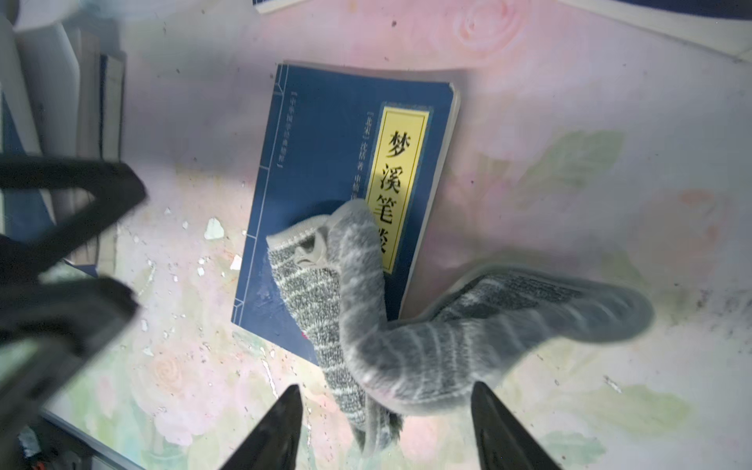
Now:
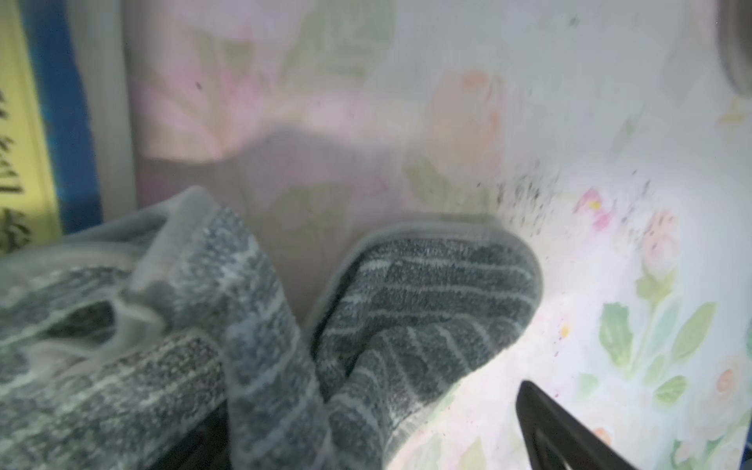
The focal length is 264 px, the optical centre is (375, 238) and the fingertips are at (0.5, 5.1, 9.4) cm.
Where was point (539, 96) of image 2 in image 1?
out of view
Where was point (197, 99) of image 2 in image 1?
[469, 189]
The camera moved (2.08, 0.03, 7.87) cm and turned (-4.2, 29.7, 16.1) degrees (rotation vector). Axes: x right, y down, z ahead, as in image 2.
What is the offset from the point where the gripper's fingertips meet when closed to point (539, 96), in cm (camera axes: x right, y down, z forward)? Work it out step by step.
Match in image 1: out of view, so can't triangulate
Depth by eye ≈ 13.1 cm
Right of the camera ≈ 8.2 cm
Down from the camera ≈ -6.6 cm
Offset = (right, down, depth) − fingertips = (8.2, -6.6, 13.1) − (0.5, 5.1, 9.4) = (7.7, -11.7, 3.7) cm
Between the fingers? no
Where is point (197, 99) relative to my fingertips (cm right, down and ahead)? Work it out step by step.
Match in image 1: (469, 189)
Lens distortion: small
Corrected for the turn = (469, 189) rotated by (4.2, -29.7, -16.1) degrees = (310, 166)
Disparity in x = 310 − 197 = 113 px
Pixels from centre = 310 − 375 = -65 px
Depth = (focal length × move right − pixels from centre × move ahead) ÷ disparity = (264 × 2.08 − (-65) × 7.87) ÷ 113 = (549.12 − (-511.55)) ÷ 113 = 1060.67 ÷ 113 = 9.4 cm
Right of the camera ≈ -6.3 cm
Down from the camera ≈ -4.6 cm
Offset = (right, down, depth) − fingertips = (-6.3, -4.6, 9.4) − (0.5, 5.1, 9.4) = (-6.8, -9.7, 0.0) cm
Between the fingers? no
